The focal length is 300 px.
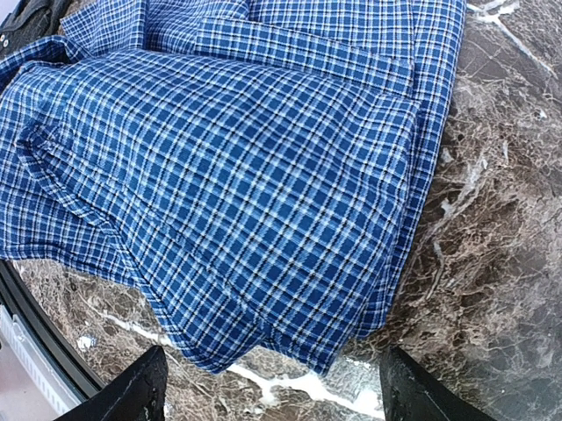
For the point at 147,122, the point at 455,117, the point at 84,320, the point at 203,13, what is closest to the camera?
the point at 147,122

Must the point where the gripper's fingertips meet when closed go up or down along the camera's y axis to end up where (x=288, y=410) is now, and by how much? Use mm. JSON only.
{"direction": "down", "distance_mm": 57}

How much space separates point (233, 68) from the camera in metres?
0.106

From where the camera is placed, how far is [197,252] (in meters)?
0.096

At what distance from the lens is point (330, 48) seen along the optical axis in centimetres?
11.7

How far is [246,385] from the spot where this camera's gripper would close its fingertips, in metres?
0.074

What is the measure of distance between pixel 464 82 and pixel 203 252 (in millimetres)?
139

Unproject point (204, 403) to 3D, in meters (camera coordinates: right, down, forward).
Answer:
(-0.043, 0.121, 0.159)

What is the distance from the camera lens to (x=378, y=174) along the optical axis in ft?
0.325

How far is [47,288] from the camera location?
0.230 m

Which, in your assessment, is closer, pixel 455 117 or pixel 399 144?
pixel 399 144

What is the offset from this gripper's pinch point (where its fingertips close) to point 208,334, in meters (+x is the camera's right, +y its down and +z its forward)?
(-0.025, -0.005, 0.011)

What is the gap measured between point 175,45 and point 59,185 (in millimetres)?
104

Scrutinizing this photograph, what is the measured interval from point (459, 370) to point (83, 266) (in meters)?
0.190

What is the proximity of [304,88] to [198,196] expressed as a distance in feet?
0.183

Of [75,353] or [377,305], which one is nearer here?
[377,305]

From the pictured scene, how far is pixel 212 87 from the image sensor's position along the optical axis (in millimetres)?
101

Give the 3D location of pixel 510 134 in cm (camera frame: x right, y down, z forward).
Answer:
(11.1, -3.6, 10.7)

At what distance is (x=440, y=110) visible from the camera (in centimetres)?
11.1

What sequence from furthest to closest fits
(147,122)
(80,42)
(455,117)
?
(80,42), (455,117), (147,122)

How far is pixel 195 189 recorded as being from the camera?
0.092m

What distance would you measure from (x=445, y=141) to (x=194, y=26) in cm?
14.7

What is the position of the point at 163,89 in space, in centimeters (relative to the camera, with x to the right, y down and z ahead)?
(-3.9, -4.3, 9.6)

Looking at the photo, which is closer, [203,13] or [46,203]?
[46,203]

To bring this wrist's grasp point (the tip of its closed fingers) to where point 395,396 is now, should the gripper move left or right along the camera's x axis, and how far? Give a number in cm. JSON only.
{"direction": "right", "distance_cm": 3.9}

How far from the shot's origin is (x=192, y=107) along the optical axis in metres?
0.094

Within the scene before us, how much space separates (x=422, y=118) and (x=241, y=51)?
88 millimetres
